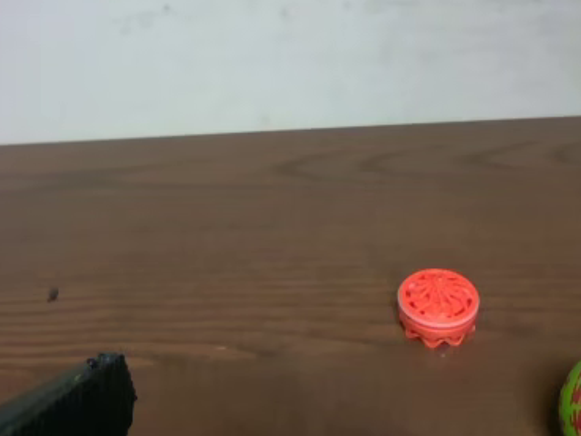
<question>If I push the orange disc from its left side, will it move toward the centre or away from the centre of the photo?</question>
<answer>away from the centre</answer>
<question>If the gripper is at the image centre, which way, right or left, must it move in the image to reach the orange disc?</question>
<answer>right</answer>
